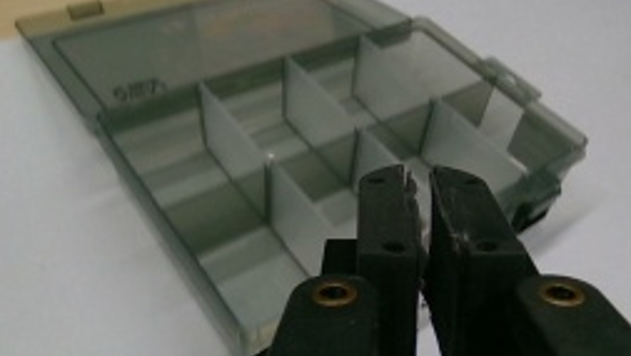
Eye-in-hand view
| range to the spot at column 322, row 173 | 25.8 centimetres |
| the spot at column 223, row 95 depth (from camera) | 28.2 centimetres |
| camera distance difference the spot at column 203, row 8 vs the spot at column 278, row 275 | 13.4 centimetres |
